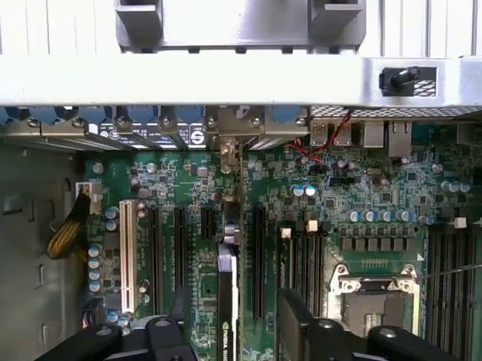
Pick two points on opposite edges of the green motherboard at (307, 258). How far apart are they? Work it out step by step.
Real span ≈ 30.9 cm
Edges: (89, 277), (475, 245)
Span in pixels = √((475 − 89)² + (277 − 245)²) = 387 px
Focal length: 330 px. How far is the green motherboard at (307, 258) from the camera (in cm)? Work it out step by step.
Distance from the camera = focal length × real span ÷ span in pixels = 330 × 30.9 ÷ 387 = 26.3 cm
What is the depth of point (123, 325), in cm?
26.3
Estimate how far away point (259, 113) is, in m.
0.150
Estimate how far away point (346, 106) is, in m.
0.113
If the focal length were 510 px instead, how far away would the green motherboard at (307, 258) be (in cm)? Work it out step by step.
Distance from the camera = focal length × real span ÷ span in pixels = 510 × 30.9 ÷ 387 = 40.7 cm
